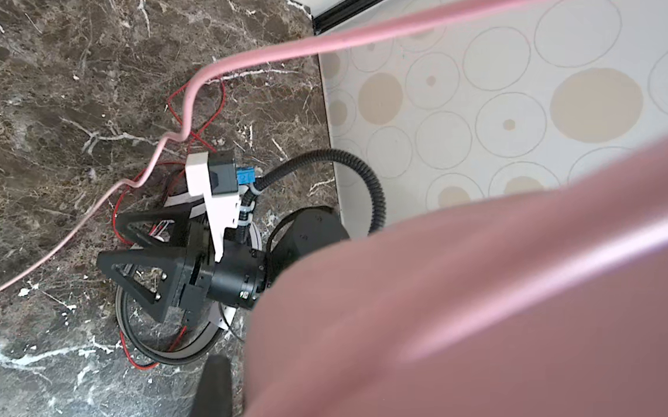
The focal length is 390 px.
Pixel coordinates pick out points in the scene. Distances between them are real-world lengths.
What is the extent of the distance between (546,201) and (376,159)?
832 mm

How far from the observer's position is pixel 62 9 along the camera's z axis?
42.6 cm

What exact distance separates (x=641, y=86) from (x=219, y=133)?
61.5 centimetres

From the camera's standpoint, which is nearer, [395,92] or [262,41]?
[262,41]

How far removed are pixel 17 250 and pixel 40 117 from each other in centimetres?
14.8

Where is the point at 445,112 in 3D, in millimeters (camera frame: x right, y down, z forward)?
(204, -176, 808)

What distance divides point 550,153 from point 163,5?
66.2cm

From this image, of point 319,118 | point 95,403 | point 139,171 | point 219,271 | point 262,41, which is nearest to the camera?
point 219,271

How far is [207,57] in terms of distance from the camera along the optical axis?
61.6 centimetres

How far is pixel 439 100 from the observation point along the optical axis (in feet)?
2.666

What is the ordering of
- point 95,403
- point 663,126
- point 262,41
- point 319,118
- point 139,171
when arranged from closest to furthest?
point 95,403, point 139,171, point 663,126, point 262,41, point 319,118

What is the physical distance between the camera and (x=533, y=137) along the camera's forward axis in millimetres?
736

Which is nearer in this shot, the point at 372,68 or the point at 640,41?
the point at 640,41

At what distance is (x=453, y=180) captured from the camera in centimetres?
81.3

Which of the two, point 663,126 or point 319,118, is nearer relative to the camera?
point 663,126

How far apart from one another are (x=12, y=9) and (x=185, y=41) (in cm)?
25.2

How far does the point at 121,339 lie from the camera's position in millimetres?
469

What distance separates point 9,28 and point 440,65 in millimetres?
726

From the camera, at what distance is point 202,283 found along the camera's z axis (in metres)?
0.351

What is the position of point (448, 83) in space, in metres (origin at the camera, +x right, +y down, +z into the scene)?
(0.209, -0.227, 0.802)

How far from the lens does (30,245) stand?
1.277 feet

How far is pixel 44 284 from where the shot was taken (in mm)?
400

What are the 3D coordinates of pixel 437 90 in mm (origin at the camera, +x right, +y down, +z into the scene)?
(192, -219, 813)
